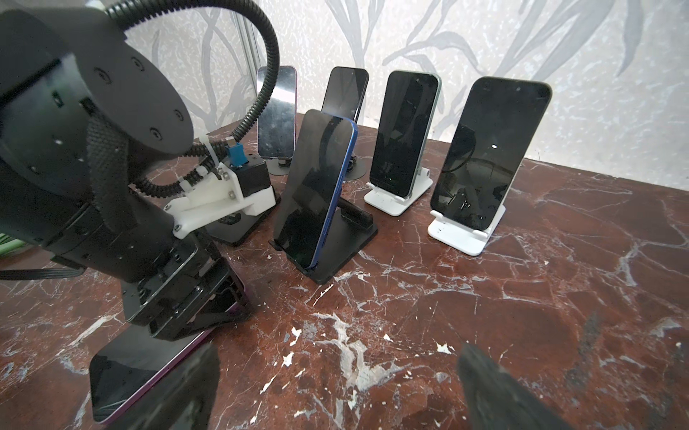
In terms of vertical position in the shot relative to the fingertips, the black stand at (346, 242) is further up.
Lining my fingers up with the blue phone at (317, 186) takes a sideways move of 2.2 cm to the left.
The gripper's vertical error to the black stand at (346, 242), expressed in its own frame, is 8.3 cm down.
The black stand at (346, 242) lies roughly 22.7 cm from the fingertips.
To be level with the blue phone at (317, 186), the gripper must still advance 17.1 cm.
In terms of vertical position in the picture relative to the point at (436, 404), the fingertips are further up.
